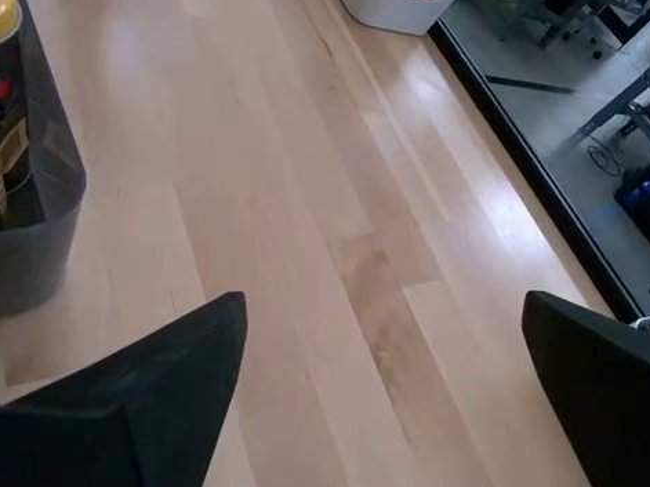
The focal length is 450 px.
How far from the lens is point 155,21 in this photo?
0.379 m

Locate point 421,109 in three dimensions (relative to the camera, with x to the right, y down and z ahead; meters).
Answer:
(0.106, -0.146, 0.481)

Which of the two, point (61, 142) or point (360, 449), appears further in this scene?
point (360, 449)

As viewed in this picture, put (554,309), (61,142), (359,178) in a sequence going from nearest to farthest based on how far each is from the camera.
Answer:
1. (554,309)
2. (61,142)
3. (359,178)

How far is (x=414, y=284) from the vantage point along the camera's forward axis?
339 millimetres

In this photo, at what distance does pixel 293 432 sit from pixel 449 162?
31.2 centimetres

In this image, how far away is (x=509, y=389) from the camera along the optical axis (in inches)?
12.70

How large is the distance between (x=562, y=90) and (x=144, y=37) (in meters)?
3.730

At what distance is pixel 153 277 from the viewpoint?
259 mm

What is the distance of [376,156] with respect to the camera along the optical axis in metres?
0.405

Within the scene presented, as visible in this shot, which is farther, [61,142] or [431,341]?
[431,341]

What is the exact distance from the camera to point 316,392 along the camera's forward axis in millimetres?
261

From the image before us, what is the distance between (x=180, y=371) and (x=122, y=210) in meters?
0.227

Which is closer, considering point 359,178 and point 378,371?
point 378,371

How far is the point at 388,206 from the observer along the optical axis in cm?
37.6

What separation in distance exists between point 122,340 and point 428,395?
18.9cm

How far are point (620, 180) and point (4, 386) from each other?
11.373 feet

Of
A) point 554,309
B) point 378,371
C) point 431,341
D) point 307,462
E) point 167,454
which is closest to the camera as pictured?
point 167,454

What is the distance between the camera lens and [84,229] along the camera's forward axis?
0.846ft

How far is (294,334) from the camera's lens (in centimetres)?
27.6

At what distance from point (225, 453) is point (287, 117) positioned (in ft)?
0.865

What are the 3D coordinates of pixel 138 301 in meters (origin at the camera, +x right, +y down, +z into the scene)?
(-0.101, 0.032, 0.249)

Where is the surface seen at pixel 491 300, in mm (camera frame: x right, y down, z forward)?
(140, 47, 367)
